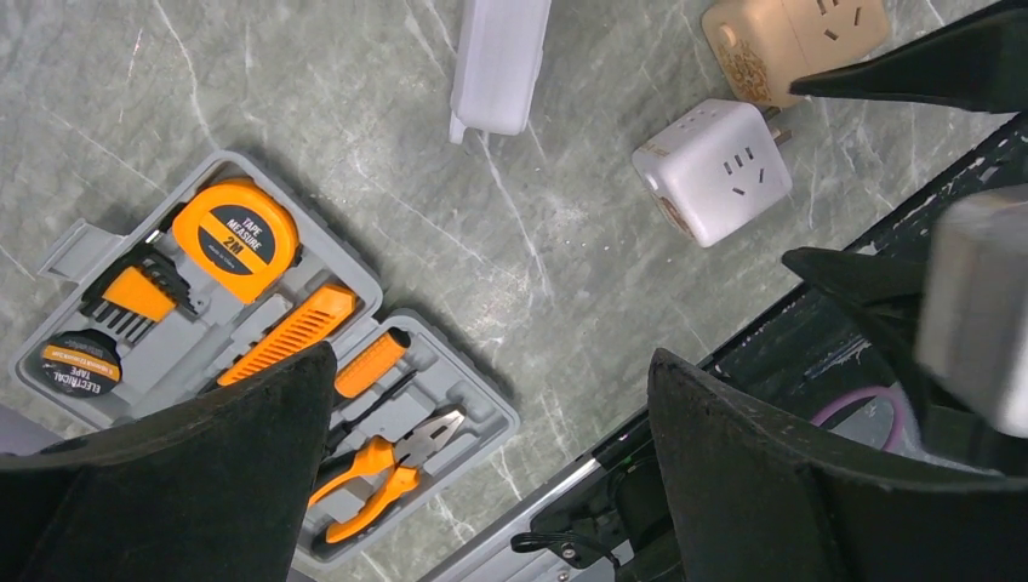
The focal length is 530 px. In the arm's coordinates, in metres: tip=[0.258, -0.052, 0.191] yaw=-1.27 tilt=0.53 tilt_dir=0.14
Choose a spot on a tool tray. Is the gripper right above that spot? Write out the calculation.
Tool tray: pixel (75, 249)
Going straight down, the gripper lands at: (475, 216)
Error right in the image ~ -0.214 m
Error up in the image ~ -0.008 m
Image right, in the arm's axes = (cos(yaw), sin(yaw)) = (cos(-1.27), sin(-1.27)) = (0.296, -0.955)
Image up, in the arm's axes = (-sin(yaw), cos(yaw)) = (0.955, 0.296)
Move = error right * image right + error up * image up = -0.214 * (0.296, -0.955) + (-0.008) * (0.955, 0.296) = (-0.071, 0.202) m
New position = tip + move = (0.258, -0.052) + (-0.071, 0.202) = (0.187, 0.150) m
Distance to move = sqrt((-0.071)**2 + 0.202**2) = 0.214 m
Lined up (within 0.02 m)? 0.214 >= 0.02, so no
